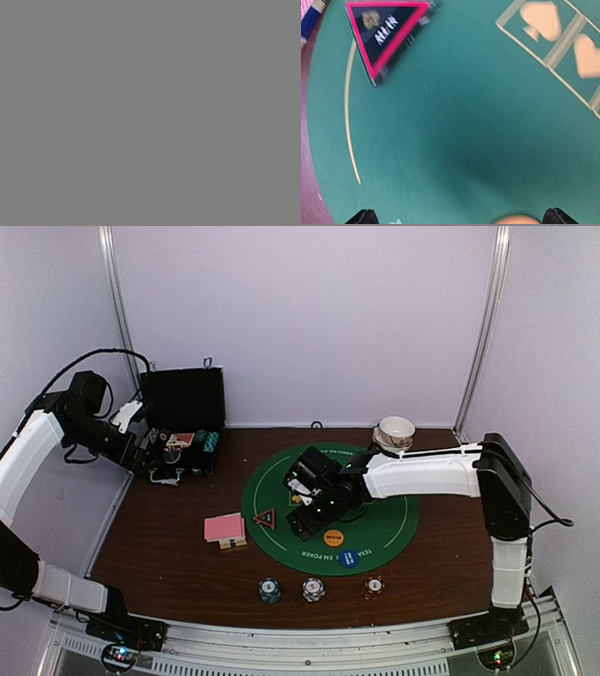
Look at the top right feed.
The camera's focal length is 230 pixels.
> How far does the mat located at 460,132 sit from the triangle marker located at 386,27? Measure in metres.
0.082 m.
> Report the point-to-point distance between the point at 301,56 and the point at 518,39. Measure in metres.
0.164 m.
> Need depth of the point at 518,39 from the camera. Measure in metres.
0.143 m.
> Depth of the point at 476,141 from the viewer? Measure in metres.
0.143 m.
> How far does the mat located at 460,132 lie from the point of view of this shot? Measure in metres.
0.144 m.
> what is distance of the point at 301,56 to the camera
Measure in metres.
0.151 m.
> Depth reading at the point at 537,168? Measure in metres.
0.142 m.
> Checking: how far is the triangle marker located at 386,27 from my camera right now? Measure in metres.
0.136 m.
